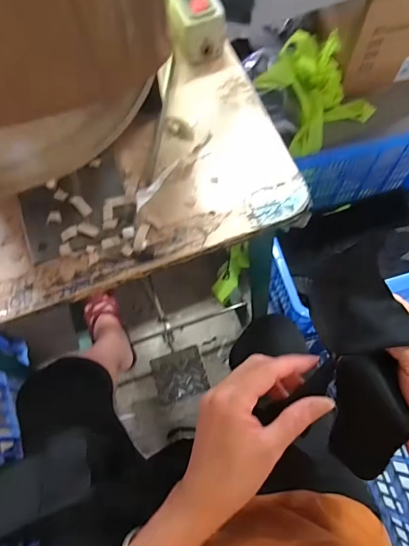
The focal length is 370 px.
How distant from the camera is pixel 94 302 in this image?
953 millimetres

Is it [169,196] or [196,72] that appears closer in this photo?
[169,196]

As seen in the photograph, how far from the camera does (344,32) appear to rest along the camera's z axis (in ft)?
3.213

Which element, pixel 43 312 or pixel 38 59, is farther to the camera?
pixel 43 312

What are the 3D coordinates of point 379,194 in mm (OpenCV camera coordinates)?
(552, -244, 1194)

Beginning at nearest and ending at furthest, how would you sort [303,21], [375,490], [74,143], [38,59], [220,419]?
[38,59] < [74,143] < [220,419] < [375,490] < [303,21]

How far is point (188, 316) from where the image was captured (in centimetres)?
111.6

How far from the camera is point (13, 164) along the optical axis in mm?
234

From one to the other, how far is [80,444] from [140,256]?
8.63 inches

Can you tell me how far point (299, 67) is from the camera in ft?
3.390

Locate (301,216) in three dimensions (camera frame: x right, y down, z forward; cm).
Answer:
(10.7, -6.2, 41.8)

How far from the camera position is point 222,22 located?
0.462 meters

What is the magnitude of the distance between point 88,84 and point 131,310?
3.073 ft

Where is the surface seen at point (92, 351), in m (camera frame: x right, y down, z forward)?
(-0.245, 0.174, 0.805)

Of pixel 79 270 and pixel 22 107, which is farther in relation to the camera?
pixel 79 270

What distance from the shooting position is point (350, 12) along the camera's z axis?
94.1cm

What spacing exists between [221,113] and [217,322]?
72.0cm

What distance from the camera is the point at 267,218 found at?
1.337 feet

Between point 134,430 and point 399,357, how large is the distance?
2.887ft

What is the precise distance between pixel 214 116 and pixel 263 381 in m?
0.329

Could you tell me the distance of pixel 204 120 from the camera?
18.21 inches

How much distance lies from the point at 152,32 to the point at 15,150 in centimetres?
10.5

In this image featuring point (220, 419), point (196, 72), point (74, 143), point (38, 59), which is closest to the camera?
point (38, 59)
